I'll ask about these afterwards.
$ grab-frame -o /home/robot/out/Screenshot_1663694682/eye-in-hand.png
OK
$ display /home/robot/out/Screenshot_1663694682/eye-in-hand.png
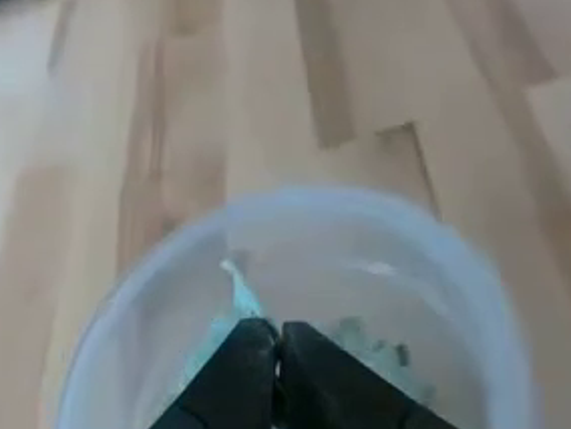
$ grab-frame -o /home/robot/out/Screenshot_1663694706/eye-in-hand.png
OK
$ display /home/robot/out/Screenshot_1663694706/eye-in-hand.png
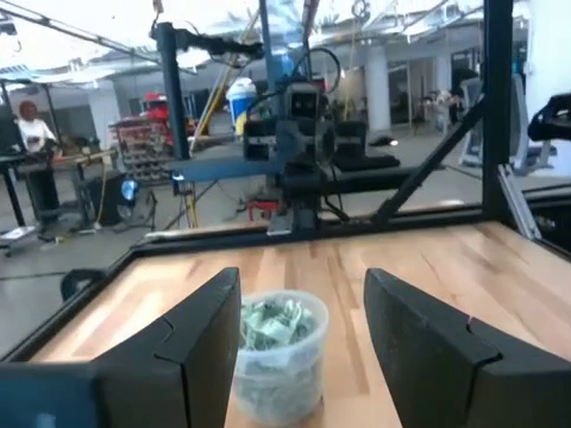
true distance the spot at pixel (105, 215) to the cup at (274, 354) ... 3.324 m.
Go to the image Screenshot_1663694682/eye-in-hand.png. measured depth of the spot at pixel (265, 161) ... 0.303 m.
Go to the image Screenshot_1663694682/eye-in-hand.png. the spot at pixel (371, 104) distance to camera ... 0.303 m.
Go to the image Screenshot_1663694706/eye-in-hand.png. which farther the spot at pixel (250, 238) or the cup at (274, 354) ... The spot at pixel (250, 238).
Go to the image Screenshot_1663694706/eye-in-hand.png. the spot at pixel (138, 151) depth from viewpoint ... 3.381 m.
